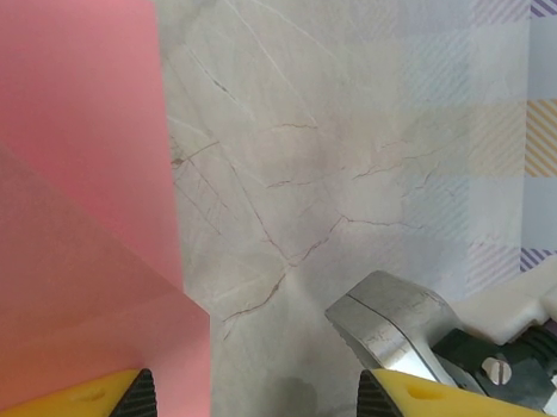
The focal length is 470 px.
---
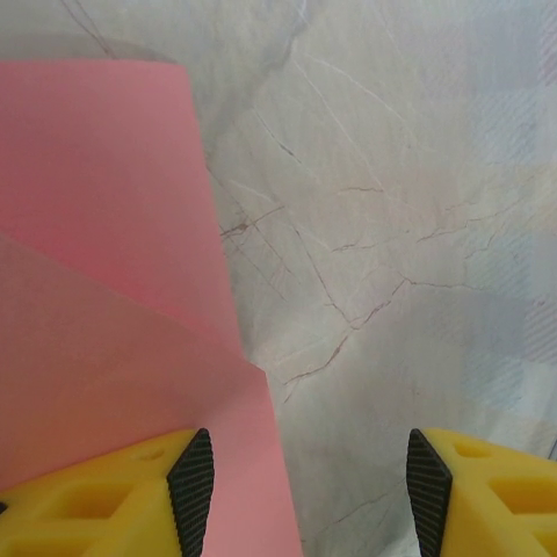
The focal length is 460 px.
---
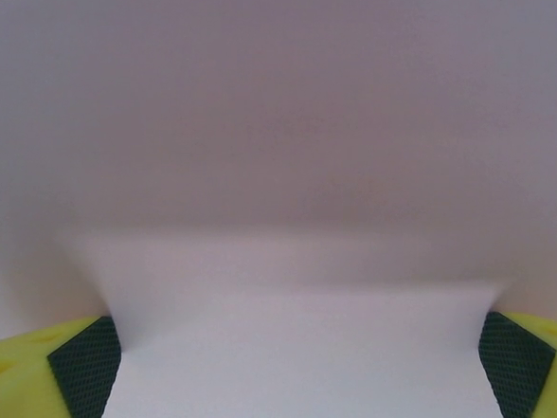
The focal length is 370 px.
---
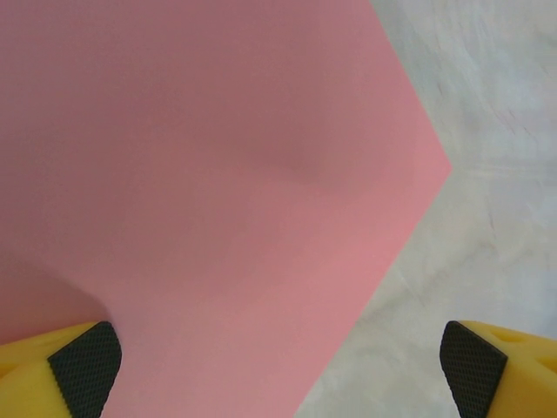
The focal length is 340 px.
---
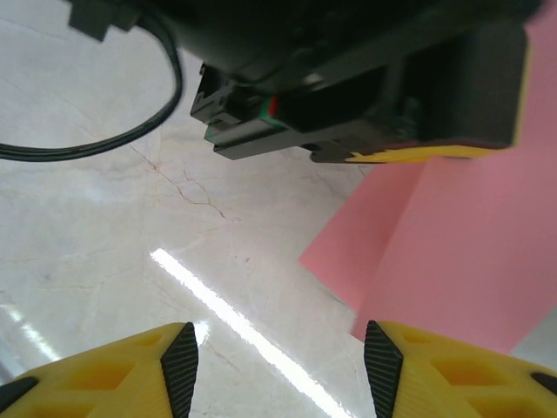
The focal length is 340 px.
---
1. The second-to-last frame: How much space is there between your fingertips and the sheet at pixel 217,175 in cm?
4.9 centimetres
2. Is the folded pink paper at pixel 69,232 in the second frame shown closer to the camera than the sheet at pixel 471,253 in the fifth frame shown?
yes
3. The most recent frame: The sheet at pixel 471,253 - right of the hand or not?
yes
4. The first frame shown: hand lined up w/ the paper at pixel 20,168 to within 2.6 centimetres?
no
